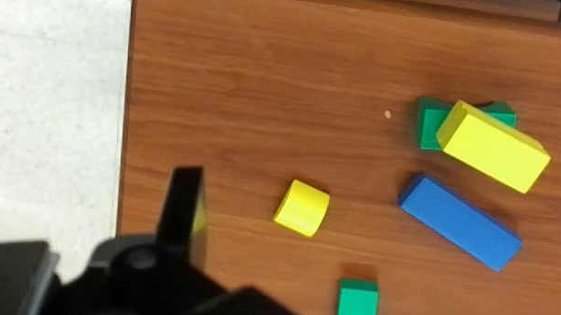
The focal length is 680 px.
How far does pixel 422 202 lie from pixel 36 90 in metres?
1.127

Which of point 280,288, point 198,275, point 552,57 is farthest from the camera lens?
point 280,288

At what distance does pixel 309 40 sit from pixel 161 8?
0.110m

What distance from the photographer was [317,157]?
1.710 feet

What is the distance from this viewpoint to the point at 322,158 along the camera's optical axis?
0.521m

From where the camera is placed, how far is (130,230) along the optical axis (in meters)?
0.561

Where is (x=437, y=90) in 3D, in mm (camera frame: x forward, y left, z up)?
(493, -115, 49)

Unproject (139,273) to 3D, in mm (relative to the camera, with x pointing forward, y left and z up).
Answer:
(111, 23, -19)

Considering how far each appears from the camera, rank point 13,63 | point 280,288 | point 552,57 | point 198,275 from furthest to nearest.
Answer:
point 13,63 > point 280,288 > point 552,57 > point 198,275

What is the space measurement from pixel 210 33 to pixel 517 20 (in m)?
0.220

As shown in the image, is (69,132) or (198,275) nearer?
(198,275)

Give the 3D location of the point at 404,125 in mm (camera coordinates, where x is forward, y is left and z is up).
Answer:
(505, -93, 24)

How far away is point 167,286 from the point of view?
0.353 ft

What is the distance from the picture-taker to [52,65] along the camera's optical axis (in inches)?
55.24

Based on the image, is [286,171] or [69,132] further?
[69,132]

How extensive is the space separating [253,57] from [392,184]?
0.476 feet

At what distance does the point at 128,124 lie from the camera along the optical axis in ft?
1.735

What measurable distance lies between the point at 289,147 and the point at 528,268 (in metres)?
0.213

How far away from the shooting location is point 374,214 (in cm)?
53.4

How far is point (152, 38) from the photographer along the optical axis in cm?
49.7

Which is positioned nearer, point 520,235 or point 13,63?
point 520,235

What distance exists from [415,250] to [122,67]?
98.5 centimetres

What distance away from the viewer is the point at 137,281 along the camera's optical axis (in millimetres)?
109
